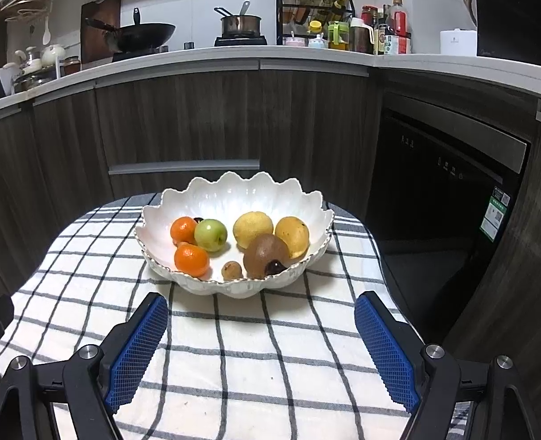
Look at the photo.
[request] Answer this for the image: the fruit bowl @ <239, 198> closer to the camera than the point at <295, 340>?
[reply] No
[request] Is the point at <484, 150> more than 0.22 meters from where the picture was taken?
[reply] Yes
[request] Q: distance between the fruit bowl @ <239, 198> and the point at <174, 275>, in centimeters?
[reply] 25 centimeters
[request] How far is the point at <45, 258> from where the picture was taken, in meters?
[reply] 0.37 meters
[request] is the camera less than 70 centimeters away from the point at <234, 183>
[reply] Yes
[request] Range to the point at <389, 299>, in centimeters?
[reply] 33 centimeters
